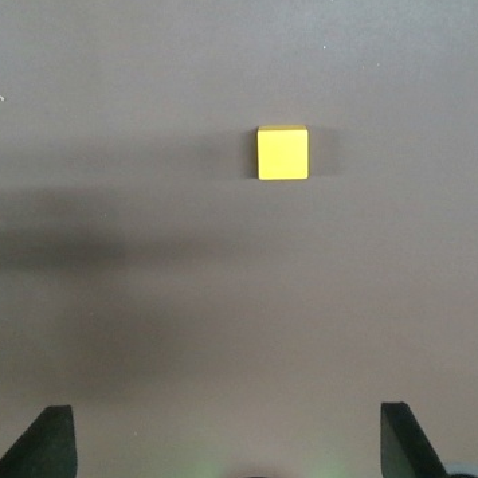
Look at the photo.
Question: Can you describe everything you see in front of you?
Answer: I see a single small yellow cube resting on a plain grey surface, with soft shadows around it and to the left. The dark tips of my gripper's two fingers show at the bottom corners, with nothing held between them.

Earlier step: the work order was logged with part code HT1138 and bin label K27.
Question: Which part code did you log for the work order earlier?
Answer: The part code I logged was HT1138.

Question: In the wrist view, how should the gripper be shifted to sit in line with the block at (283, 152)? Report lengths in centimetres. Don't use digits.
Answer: four centimetres right and nine centimetres up

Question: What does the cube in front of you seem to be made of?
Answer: Painted wood or plastic

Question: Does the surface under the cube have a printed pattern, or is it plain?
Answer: Plain, with soft shadows

